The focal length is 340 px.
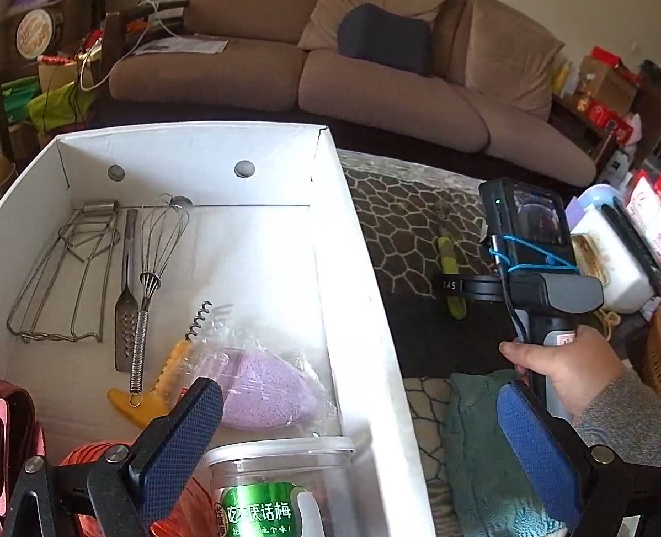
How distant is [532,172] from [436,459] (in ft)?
4.038

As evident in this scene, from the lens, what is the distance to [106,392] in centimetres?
20.9

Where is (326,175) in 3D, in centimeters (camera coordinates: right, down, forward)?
(-0.4, -8.2, 29.6)

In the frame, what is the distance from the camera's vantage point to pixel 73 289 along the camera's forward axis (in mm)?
263

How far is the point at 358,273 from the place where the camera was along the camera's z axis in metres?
0.203

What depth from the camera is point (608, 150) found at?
1082 millimetres

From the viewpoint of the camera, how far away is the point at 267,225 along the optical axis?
0.363 meters

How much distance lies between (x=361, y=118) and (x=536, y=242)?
2.794 ft

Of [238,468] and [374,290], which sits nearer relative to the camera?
[238,468]

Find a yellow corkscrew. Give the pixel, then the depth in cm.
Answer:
(164, 382), 22.1 cm

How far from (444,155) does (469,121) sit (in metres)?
0.150

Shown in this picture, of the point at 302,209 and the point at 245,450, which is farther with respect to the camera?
the point at 302,209

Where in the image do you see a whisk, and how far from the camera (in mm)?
[155,266], 301 mm

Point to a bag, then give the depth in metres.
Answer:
[268,388], 0.227 metres

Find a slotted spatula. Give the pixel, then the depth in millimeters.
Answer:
[126,310], 257 millimeters

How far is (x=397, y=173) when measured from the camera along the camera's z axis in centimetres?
53.0

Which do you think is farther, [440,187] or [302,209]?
[440,187]

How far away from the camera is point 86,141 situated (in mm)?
277

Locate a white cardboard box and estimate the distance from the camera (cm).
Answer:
(362,272), 20.1 cm

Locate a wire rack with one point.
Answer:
[67,283]

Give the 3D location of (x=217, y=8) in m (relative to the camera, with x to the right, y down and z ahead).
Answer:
(-0.497, -1.087, 1.062)

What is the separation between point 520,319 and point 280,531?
226 millimetres

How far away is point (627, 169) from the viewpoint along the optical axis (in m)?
1.458
